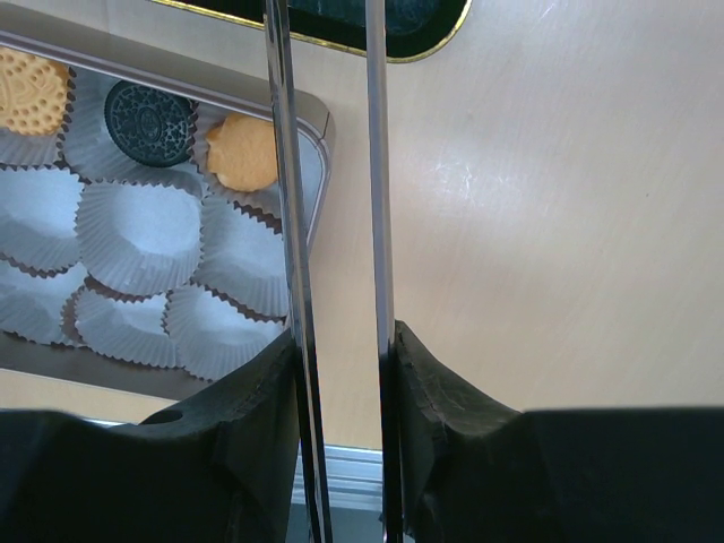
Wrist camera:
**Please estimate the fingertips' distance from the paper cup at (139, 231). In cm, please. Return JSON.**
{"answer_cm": 18.0}

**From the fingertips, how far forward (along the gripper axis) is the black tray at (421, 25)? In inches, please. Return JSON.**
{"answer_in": 5.6}

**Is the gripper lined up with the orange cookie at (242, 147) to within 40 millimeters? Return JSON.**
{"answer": false}

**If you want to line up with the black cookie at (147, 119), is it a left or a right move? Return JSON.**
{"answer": "left"}

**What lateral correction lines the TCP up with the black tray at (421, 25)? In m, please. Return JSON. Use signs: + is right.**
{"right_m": 0.033}

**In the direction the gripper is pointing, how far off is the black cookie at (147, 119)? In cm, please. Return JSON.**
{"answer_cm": 12.0}

